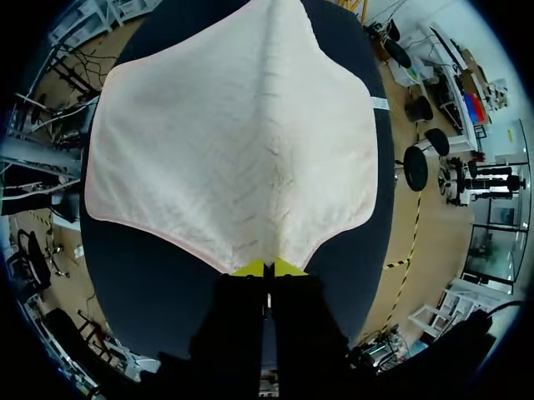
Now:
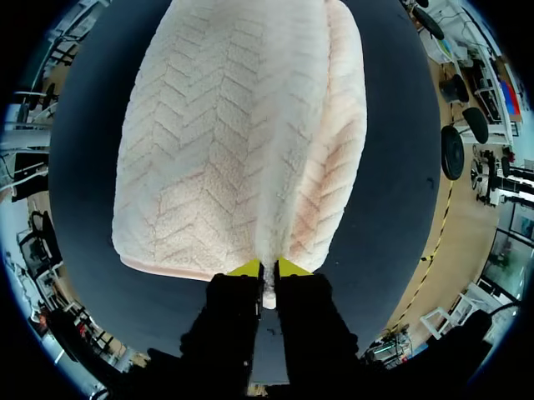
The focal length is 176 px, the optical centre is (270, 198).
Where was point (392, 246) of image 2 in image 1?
[369, 239]
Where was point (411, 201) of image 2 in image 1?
[377, 213]
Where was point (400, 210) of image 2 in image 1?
[371, 219]
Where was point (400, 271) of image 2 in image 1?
[376, 254]
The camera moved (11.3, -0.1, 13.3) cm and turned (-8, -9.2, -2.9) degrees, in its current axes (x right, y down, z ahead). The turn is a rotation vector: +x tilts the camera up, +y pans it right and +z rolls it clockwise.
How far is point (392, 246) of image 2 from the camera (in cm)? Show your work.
In image 1: (369, 239)
Lens distortion: too large to triangulate
Estimated depth: about 16.1 cm
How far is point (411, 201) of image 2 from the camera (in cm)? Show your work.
In image 1: (377, 213)
Lens distortion: too large to triangulate
Estimated depth: about 15.2 cm
